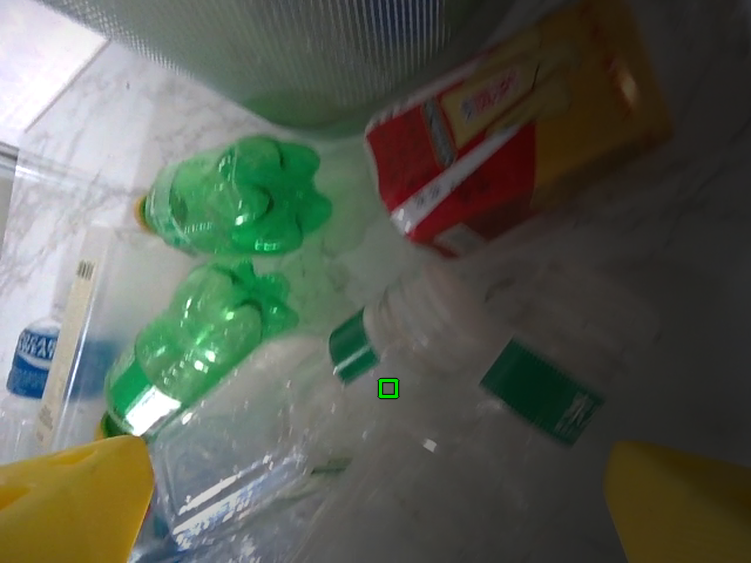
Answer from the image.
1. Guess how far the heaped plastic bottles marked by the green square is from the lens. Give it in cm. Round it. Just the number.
17
